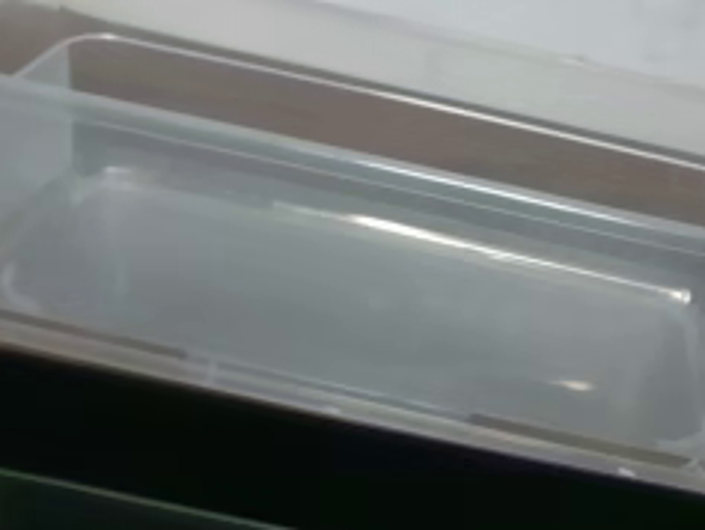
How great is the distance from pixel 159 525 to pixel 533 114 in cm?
22.1

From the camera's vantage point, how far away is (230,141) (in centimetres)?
30.6

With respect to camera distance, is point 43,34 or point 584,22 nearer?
point 43,34

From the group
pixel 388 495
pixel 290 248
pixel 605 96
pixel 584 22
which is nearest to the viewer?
pixel 388 495

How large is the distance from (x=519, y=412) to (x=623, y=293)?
65 millimetres

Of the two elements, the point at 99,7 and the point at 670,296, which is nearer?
the point at 670,296

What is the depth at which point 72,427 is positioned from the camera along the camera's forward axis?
0.983 feet

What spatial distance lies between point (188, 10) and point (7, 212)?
4.71 inches

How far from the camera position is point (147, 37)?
0.424 metres

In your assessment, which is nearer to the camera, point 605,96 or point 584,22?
point 605,96

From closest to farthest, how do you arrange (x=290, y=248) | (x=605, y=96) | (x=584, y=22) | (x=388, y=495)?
(x=388, y=495)
(x=290, y=248)
(x=605, y=96)
(x=584, y=22)

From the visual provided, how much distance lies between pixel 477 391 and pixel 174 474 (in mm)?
114

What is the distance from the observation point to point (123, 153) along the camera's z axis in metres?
0.328

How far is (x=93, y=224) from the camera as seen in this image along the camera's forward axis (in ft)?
1.157

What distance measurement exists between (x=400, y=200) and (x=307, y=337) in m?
0.075

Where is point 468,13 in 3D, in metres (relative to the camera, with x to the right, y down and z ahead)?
(0.071, -0.152, 0.580)

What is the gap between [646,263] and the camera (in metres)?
0.307

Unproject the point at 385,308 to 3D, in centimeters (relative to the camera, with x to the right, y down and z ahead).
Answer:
(1.2, 1.5, 34.1)

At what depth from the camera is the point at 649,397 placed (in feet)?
1.121

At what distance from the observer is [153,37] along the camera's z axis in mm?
424

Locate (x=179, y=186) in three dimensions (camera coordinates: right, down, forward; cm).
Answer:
(-5.6, -2.6, 33.1)

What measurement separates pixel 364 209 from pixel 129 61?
16.2cm

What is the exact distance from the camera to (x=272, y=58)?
1.389 feet
